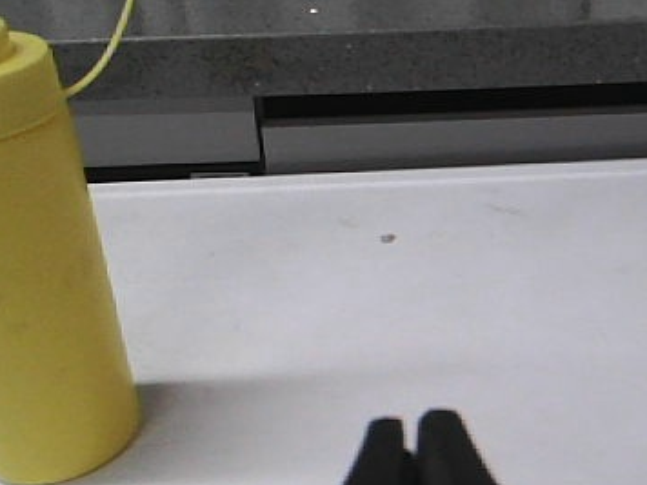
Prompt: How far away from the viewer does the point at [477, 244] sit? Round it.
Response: 50 cm

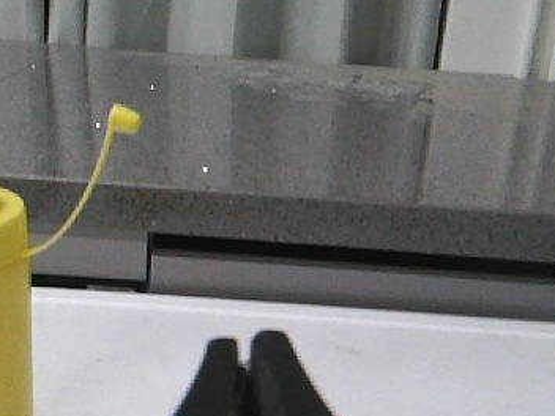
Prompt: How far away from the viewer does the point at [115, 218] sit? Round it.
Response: 59 cm

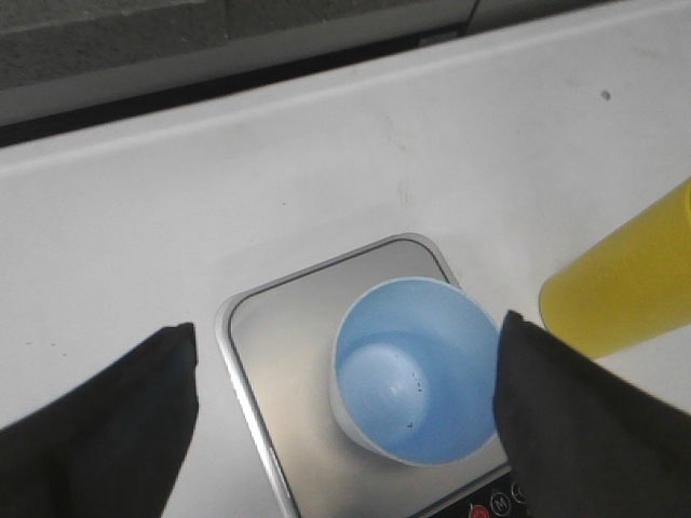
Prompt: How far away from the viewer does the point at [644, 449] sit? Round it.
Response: 7 cm

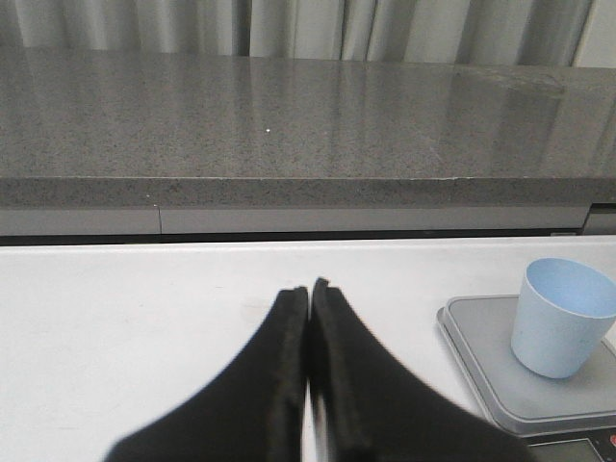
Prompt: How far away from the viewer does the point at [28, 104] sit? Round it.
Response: 74 cm

